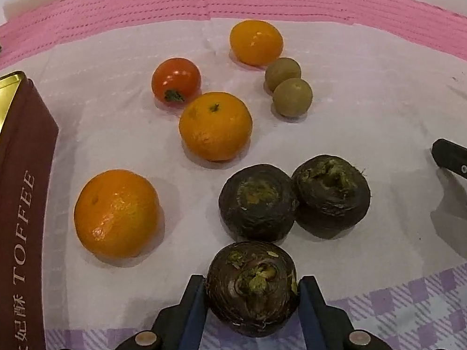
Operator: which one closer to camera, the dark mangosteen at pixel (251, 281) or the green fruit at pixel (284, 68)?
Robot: the dark mangosteen
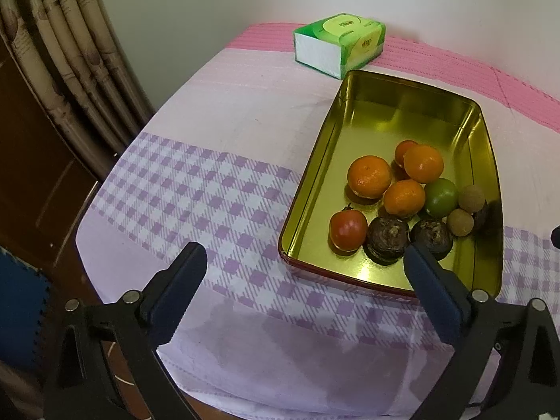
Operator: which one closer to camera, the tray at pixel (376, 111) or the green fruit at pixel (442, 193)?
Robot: the green fruit
